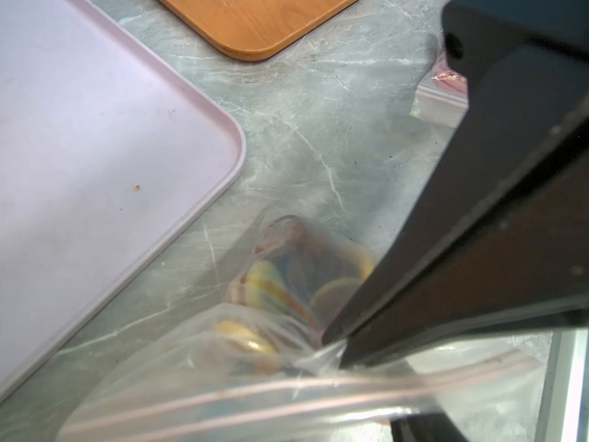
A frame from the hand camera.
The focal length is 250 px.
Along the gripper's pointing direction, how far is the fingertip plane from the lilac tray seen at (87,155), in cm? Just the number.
9.7
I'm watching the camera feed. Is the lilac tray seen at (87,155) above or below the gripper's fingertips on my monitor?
above
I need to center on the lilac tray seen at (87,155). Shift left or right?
left
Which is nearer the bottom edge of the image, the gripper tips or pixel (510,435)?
pixel (510,435)
